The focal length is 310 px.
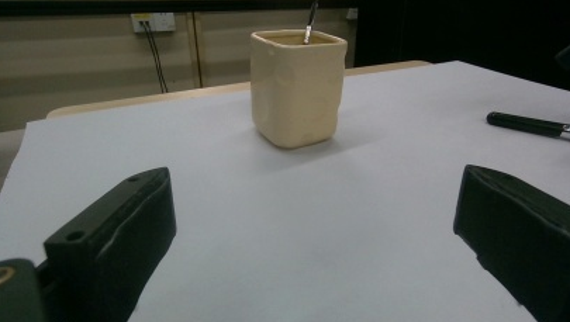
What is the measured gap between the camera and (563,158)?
33.5 centimetres

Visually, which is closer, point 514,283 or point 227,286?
point 514,283

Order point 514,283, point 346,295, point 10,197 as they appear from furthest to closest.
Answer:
1. point 10,197
2. point 346,295
3. point 514,283

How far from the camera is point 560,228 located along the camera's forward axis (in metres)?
0.06

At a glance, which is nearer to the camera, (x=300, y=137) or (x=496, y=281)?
(x=496, y=281)

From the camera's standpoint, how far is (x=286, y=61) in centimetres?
27.4

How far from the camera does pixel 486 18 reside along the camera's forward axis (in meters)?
1.08

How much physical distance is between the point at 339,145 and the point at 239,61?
1.39 m

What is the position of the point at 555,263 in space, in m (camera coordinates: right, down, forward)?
(0.055, 0.021, 0.062)

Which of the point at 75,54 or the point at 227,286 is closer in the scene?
the point at 227,286

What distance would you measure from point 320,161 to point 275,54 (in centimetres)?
11.4

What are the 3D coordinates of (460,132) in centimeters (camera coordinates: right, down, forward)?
(22.0, -3.5, 38.0)

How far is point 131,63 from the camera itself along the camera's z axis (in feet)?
4.34

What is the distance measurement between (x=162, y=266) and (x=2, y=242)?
120 mm

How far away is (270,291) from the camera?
0.612 feet

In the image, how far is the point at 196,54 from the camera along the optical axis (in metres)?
1.45

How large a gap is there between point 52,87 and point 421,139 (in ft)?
4.65

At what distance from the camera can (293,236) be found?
8.87 inches

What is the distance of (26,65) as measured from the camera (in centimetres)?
114.2

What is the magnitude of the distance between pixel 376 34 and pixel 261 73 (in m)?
1.32

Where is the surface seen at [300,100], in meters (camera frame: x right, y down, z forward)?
(0.015, -0.059, 0.297)

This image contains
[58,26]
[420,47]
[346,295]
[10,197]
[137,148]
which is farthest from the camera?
[420,47]

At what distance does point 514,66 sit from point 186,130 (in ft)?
3.78
